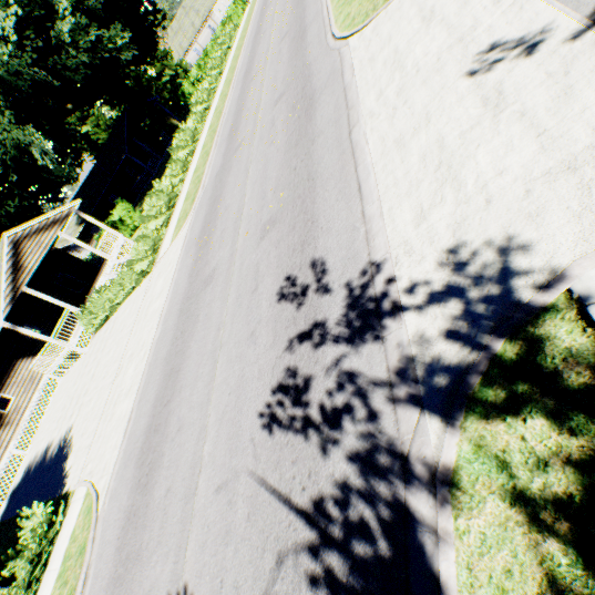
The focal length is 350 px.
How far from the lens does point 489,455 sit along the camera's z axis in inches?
123

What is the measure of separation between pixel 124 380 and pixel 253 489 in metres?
9.31

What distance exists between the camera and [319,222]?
24.4ft

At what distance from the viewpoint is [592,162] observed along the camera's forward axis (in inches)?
147

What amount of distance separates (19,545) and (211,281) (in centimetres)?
945

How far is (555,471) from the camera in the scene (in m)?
2.74

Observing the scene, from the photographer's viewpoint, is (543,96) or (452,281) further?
(543,96)

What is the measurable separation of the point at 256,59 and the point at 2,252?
19525 millimetres

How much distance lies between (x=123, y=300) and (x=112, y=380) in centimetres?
691

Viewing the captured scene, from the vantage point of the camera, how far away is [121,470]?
9.33m

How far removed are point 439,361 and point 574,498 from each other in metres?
1.63

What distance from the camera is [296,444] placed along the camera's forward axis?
198 inches

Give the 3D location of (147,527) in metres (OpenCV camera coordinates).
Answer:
(-3.03, 4.66, 7.02)

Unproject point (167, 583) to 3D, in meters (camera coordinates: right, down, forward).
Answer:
(-2.16, 4.75, 5.75)

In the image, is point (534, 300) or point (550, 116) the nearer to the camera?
point (534, 300)

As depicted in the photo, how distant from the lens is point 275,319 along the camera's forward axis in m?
7.00

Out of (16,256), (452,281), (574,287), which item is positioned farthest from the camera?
(16,256)

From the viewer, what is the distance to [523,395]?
3.14 meters

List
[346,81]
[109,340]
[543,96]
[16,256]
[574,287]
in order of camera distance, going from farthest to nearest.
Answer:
[16,256]
[109,340]
[346,81]
[543,96]
[574,287]

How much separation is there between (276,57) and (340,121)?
13010 mm

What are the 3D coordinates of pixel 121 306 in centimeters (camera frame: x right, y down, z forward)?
(-1007, 52, 2012)

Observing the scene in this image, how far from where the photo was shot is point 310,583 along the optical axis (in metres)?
3.89
